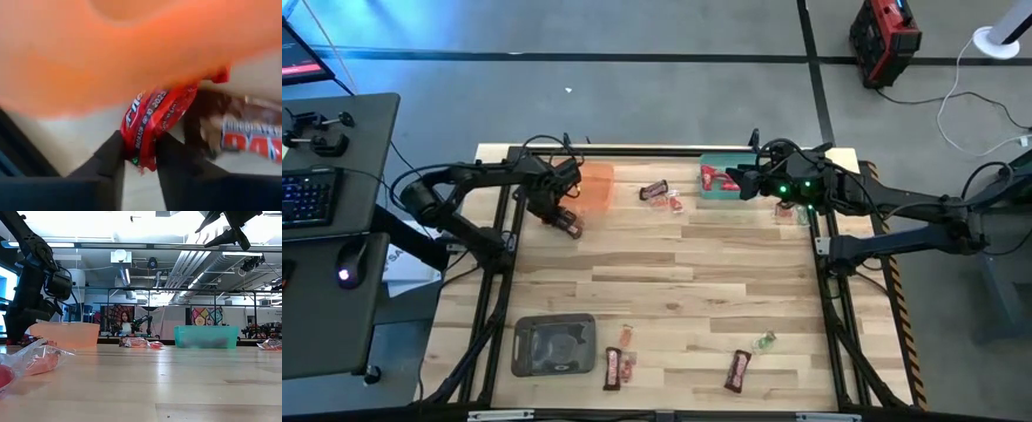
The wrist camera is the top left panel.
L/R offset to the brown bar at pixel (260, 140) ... 5 cm to the right
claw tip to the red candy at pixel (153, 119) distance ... 3 cm
